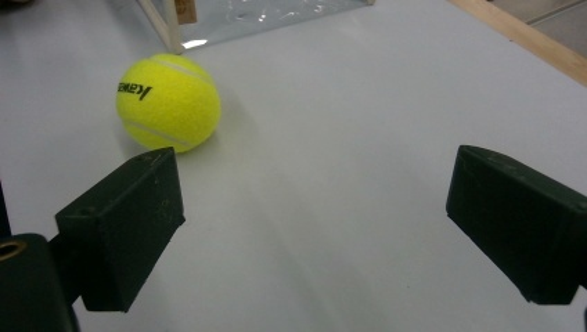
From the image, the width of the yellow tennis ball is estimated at 2.4 inches.
